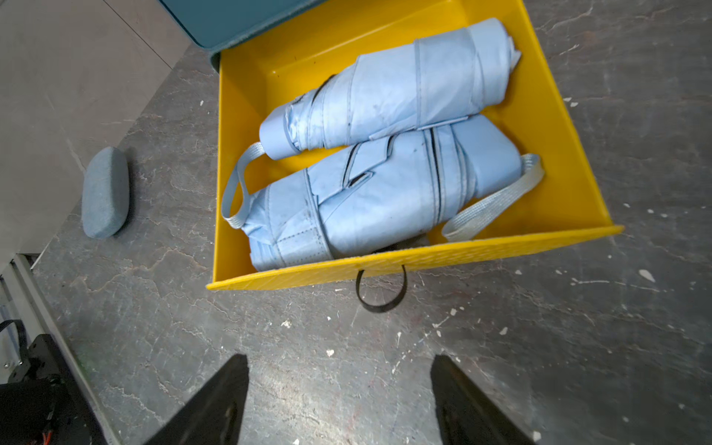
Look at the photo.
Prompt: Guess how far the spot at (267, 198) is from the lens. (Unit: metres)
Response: 0.160 meters

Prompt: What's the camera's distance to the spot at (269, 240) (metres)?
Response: 0.146 meters

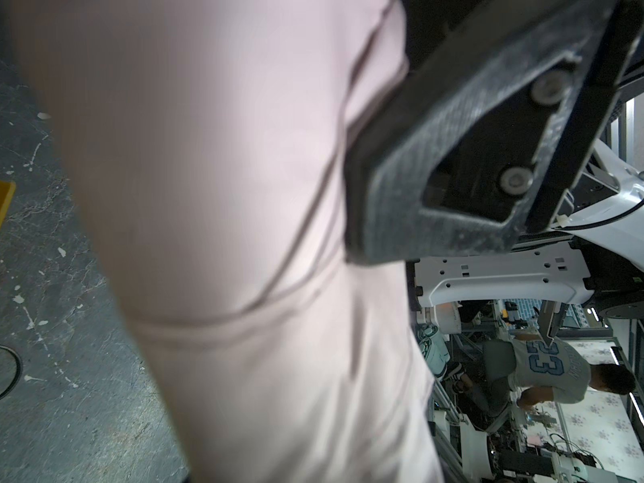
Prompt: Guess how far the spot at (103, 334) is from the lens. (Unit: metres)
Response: 0.215 meters

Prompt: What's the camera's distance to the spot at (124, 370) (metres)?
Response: 0.222 meters

